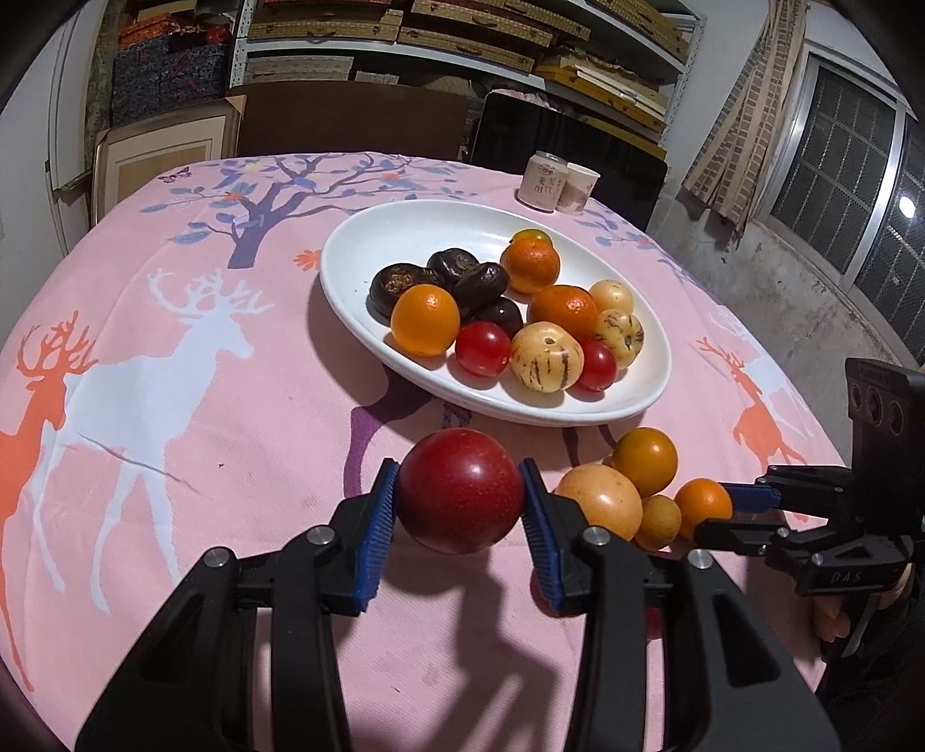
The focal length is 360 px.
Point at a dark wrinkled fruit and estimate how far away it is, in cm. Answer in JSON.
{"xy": [454, 262], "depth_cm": 23.4}
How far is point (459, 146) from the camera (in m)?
1.14
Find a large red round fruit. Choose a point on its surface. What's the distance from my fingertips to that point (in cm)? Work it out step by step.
Where the fingertips would meet: pixel (456, 474), depth ≈ 13.1 cm
Large red round fruit: pixel (457, 486), depth ≈ 9.5 cm
Ahead = object depth − fingertip depth = 9.5 − 13.1 = -3.6 cm
Right of the fingertips ≈ 0.0 cm
Down from the fingertips ≈ -0.6 cm
Distance = √(ahead² + right² + down²) = √((-3.6)² + 0.0² + (-0.6)²) = 3.6 cm
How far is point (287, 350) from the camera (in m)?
0.18
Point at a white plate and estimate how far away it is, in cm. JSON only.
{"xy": [380, 236], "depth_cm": 26.3}
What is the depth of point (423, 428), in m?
0.17
